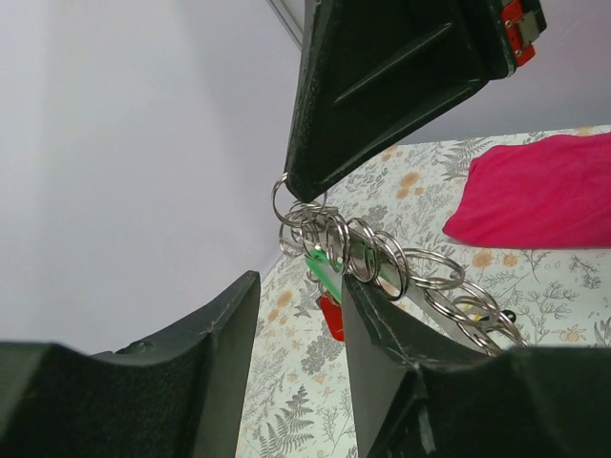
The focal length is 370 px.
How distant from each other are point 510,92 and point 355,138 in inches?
26.85

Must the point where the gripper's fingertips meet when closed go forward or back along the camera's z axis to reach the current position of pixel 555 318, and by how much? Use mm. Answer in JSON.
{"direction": "forward", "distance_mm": 281}

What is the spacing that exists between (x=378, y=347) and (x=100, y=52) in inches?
30.61

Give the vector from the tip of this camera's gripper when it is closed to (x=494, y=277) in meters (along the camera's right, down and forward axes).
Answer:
(0.264, 0.042, 0.366)

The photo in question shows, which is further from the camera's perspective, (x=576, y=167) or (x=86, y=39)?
(x=86, y=39)

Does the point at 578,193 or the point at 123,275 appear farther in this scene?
the point at 123,275

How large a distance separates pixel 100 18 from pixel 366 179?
0.618 metres

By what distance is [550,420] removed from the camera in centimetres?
3.0

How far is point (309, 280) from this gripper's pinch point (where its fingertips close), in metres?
0.617

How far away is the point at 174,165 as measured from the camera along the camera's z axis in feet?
2.483

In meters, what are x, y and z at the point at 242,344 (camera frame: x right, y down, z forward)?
(-0.019, 0.032, 0.107)

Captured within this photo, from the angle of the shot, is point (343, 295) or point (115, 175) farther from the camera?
point (115, 175)

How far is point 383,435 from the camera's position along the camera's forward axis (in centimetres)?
7.1

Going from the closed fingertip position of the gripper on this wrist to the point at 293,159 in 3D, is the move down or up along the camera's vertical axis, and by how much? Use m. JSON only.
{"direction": "up", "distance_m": 0.046}

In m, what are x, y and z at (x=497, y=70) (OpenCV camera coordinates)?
(0.066, -0.057, 0.127)

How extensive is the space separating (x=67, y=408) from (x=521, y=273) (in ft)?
1.817

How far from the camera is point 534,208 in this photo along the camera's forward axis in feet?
1.745

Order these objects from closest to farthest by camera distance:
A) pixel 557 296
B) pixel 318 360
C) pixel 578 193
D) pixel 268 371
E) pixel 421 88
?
pixel 421 88, pixel 557 296, pixel 578 193, pixel 318 360, pixel 268 371

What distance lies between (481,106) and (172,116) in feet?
2.036

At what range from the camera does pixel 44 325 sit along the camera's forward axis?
662 millimetres

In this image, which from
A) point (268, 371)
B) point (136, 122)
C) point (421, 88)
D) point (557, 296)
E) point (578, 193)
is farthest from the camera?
point (136, 122)

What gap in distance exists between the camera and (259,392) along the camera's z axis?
641 millimetres

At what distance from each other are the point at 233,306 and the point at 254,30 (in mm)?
866

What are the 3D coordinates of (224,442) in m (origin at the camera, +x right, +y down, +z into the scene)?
(-0.020, 0.049, 0.087)

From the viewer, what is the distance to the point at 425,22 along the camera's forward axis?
0.129m

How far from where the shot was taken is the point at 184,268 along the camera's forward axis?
79.7 centimetres

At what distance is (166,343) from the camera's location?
0.075 meters
